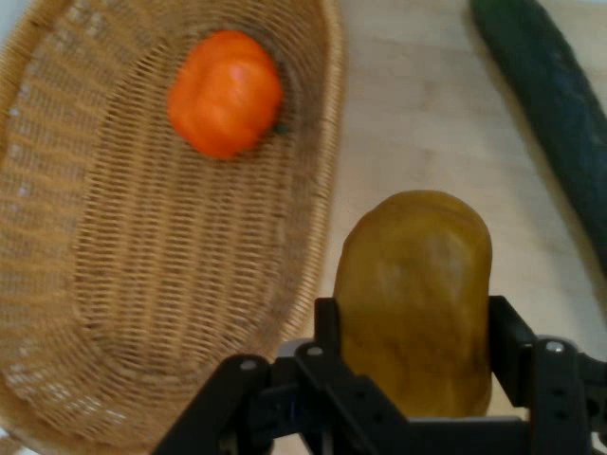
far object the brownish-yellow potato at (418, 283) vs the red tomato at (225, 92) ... the red tomato
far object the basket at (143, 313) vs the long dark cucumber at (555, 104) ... the basket
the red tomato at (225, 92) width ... 7.1cm
